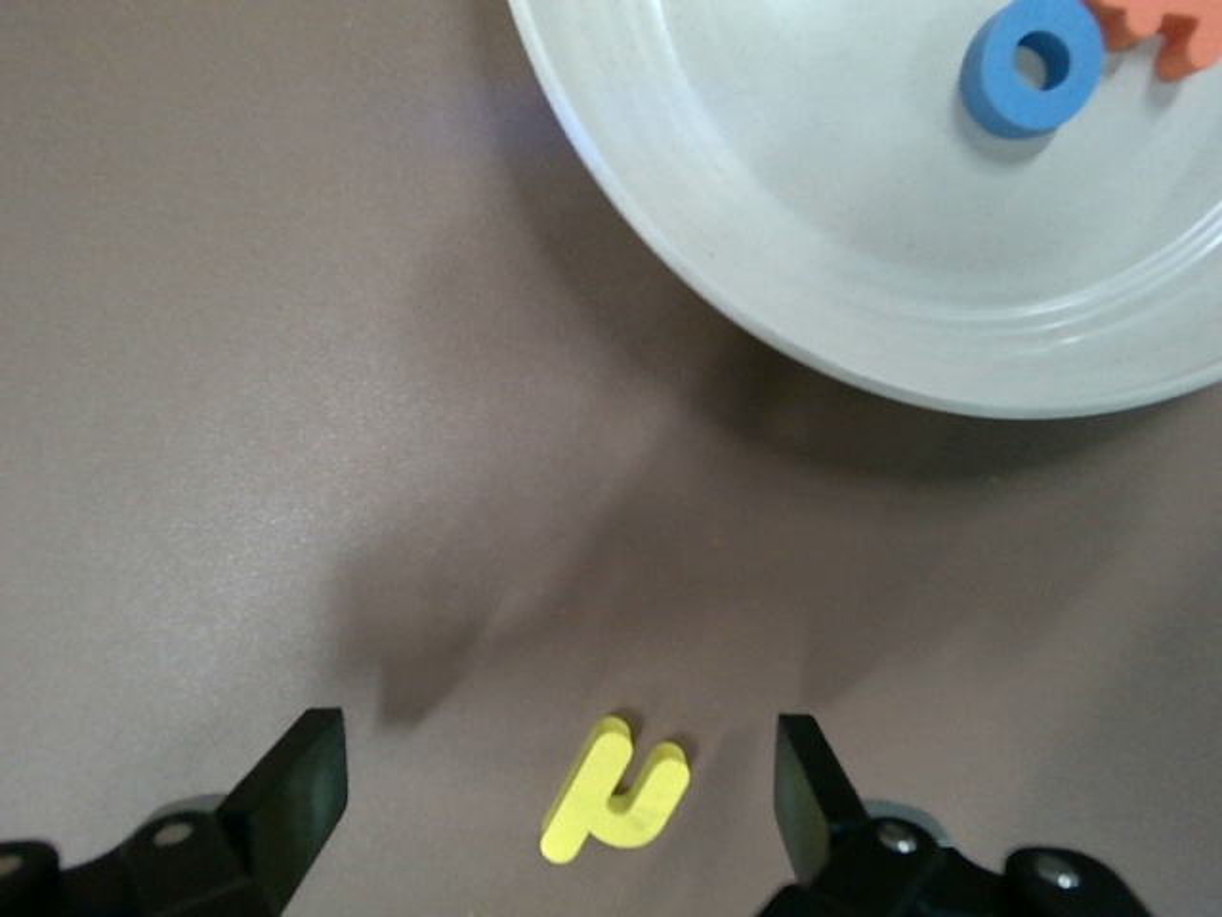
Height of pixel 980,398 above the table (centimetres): 2.9
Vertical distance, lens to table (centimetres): 15.9
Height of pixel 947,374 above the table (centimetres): 2.3
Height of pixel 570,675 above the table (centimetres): 0.0
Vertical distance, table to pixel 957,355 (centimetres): 1.8
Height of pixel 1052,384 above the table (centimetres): 2.3
